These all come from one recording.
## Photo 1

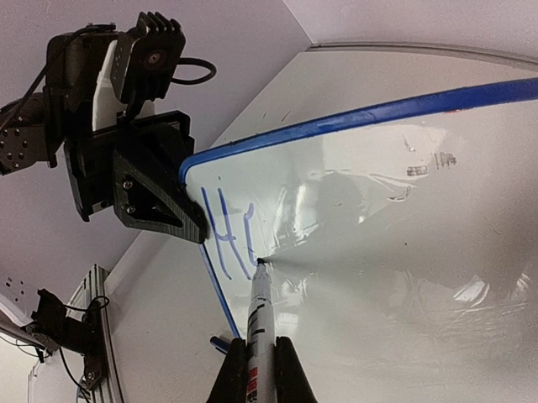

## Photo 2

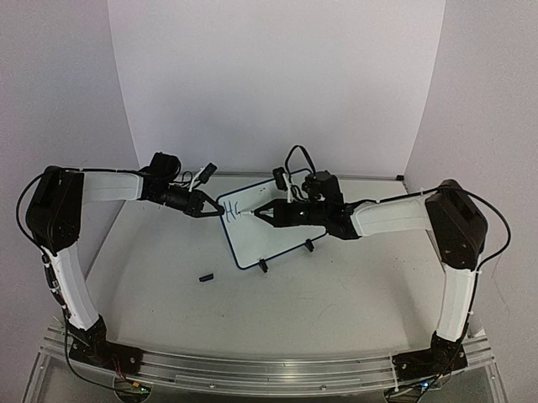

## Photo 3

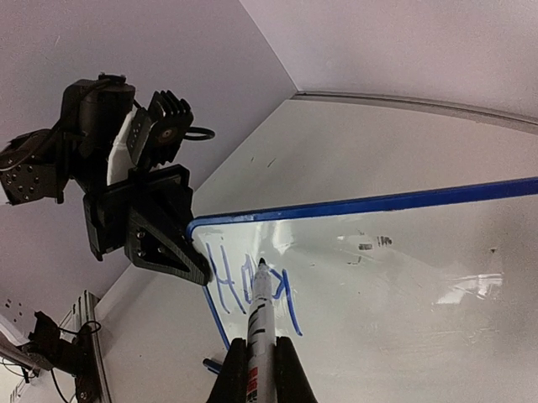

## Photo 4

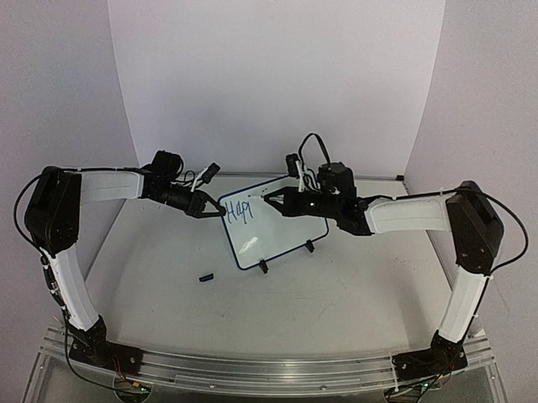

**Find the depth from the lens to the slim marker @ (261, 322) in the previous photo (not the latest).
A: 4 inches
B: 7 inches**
A

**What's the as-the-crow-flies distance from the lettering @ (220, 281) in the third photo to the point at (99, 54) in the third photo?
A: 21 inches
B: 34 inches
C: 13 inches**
A

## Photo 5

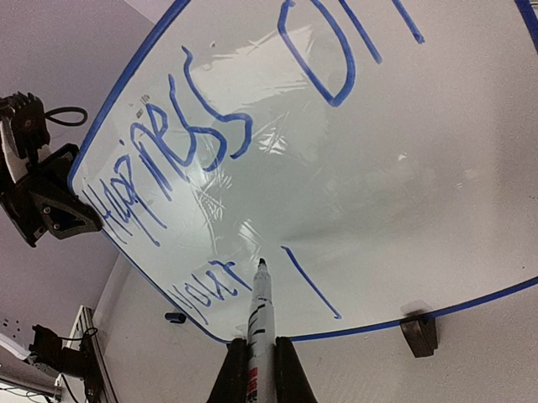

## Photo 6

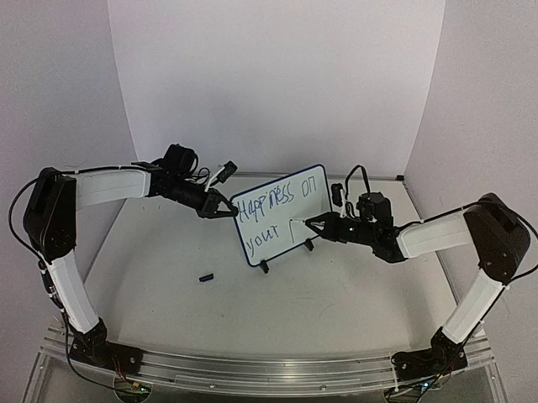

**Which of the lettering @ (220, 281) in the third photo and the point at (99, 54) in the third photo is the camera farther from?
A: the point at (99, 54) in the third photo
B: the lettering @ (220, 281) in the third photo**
A

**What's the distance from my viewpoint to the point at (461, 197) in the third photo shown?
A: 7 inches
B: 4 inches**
B

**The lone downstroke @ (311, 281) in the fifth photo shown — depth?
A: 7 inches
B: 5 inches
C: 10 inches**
A

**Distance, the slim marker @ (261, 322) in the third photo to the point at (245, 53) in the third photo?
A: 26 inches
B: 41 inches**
A

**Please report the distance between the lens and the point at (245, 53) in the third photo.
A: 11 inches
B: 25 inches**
B

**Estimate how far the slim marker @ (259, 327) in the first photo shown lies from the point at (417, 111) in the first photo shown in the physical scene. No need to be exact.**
3 inches

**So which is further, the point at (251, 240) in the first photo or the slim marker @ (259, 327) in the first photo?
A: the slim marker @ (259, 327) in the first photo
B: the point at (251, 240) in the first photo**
B

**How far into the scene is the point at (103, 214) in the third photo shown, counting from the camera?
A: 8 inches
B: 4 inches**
A

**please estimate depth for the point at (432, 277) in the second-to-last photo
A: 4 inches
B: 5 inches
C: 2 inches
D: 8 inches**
B

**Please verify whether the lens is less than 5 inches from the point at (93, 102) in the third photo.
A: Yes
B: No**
B

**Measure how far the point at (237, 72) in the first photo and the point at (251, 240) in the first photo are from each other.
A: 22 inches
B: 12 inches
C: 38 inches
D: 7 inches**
A

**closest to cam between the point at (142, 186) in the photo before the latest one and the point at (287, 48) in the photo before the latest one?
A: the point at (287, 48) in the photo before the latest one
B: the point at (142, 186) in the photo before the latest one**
A

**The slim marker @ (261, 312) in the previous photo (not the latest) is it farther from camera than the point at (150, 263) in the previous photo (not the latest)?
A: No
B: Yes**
A

